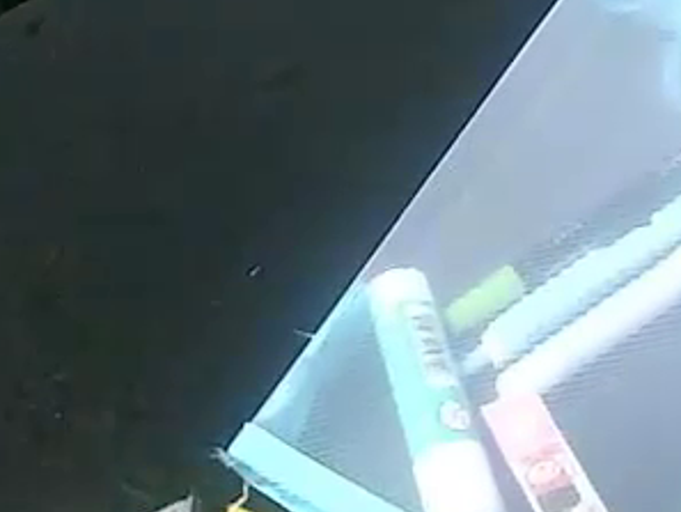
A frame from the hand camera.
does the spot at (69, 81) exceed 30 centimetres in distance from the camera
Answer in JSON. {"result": true}
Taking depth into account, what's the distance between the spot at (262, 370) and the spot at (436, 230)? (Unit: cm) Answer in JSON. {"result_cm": 7.1}
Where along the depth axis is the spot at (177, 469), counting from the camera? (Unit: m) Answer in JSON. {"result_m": 0.315}
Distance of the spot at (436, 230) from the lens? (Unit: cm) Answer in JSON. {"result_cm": 33.2}
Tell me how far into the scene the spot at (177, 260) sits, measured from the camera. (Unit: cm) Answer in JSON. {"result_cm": 36.9}
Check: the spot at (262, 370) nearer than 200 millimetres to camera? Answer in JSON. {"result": false}
